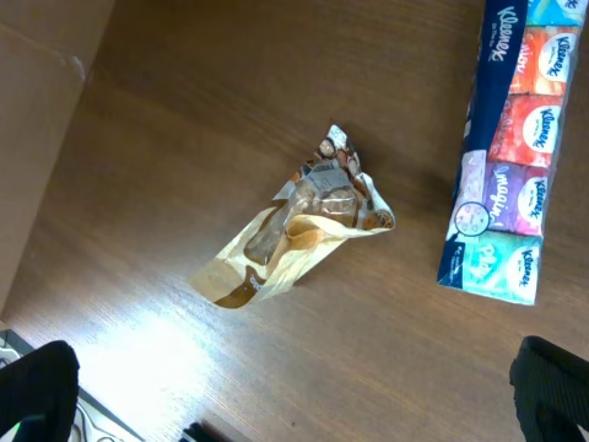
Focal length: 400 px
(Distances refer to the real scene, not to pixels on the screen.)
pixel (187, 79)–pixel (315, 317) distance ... 32.5 cm.
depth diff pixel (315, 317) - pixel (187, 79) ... -8.1 cm.
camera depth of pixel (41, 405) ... 8.3 cm.
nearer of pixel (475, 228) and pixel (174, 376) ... Pixel (475, 228).
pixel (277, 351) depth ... 42.9 cm.
